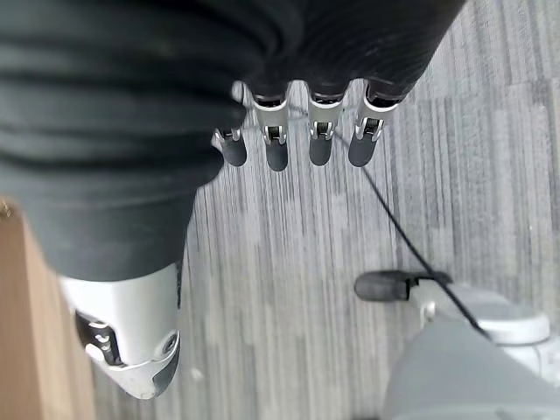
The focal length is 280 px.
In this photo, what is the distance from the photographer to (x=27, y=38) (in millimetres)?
37

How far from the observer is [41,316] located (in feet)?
2.42

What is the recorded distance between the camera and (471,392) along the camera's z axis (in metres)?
0.18

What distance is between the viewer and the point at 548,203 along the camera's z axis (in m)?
0.49

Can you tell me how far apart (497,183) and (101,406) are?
1.11 metres

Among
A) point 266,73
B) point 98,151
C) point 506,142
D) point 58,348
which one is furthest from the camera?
point 58,348

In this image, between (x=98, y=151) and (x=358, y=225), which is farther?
(x=358, y=225)

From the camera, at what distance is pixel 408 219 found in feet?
1.81

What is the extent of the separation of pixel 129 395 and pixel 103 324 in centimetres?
89.3

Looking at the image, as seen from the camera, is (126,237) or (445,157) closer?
(126,237)

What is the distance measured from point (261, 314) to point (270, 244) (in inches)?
6.60

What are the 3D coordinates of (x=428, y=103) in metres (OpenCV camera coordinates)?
(0.316, -0.232, 0.535)

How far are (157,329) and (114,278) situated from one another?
0.02 m

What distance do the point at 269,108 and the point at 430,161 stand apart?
1.714 feet

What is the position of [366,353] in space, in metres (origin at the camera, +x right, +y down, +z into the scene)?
(0.215, 0.279, 0.589)

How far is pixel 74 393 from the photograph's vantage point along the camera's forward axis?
727 mm

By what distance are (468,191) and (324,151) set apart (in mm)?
484

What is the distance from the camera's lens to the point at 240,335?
665mm

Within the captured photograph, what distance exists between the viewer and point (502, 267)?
51.6 cm

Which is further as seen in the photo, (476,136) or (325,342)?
(325,342)

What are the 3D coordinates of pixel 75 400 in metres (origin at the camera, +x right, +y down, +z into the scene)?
(-0.502, 0.469, 0.728)

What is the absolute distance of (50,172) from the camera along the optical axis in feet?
0.15

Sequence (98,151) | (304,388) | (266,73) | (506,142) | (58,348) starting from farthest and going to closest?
1. (58,348)
2. (304,388)
3. (506,142)
4. (266,73)
5. (98,151)
